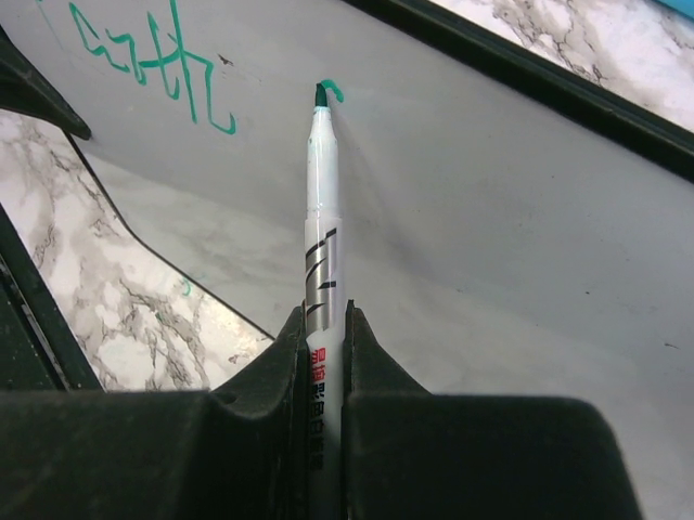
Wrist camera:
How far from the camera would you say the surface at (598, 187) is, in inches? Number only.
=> 4.0
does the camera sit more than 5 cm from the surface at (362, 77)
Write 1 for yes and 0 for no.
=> 1
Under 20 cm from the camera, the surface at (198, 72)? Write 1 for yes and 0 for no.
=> 1
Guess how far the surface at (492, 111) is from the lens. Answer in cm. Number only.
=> 10.2
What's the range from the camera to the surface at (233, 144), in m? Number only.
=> 0.174
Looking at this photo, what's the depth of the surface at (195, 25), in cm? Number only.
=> 13.1
